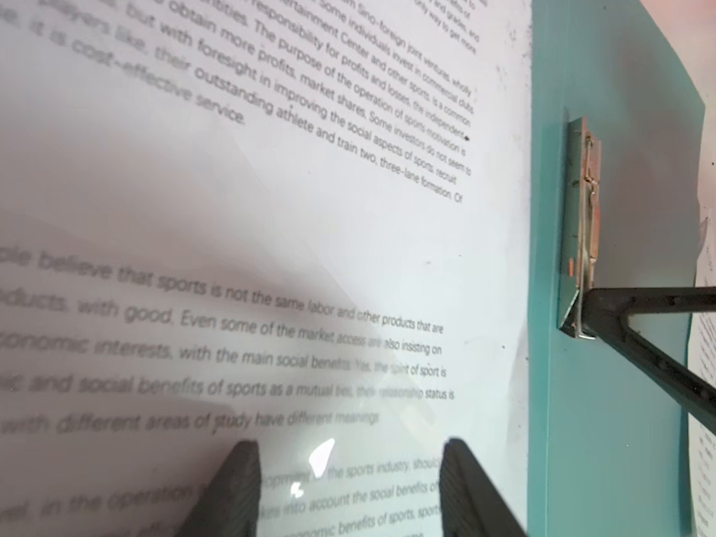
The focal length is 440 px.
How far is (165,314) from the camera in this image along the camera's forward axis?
0.086 m

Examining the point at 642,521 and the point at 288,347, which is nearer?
the point at 288,347

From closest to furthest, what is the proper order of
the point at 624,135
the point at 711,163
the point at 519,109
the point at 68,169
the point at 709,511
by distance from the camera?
the point at 68,169, the point at 519,109, the point at 624,135, the point at 709,511, the point at 711,163

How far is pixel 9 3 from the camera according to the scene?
6.7cm

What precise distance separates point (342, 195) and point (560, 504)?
0.162 m

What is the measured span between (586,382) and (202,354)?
189mm

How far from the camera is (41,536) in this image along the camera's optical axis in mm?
74

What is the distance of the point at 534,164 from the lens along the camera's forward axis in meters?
0.185

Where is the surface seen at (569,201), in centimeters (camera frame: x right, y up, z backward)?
(9.6, 3.0, -20.2)

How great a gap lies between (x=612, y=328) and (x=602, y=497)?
8.3 centimetres

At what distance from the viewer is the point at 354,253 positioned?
11.8 cm

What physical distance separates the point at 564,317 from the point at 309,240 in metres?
0.138

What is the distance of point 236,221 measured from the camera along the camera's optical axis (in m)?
0.095

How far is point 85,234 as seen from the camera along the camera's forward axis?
7.6cm

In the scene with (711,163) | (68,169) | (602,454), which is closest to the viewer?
(68,169)

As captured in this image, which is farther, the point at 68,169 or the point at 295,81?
the point at 295,81

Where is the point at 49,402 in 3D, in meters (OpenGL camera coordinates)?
(-0.052, -0.021, -0.073)

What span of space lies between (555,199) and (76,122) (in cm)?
18.5

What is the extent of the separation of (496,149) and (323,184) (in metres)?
0.084

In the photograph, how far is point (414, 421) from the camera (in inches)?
5.30

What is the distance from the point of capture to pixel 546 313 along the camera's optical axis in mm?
190

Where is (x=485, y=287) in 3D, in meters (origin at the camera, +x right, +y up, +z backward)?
(0.044, -0.006, -0.158)

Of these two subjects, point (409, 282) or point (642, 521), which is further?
point (642, 521)
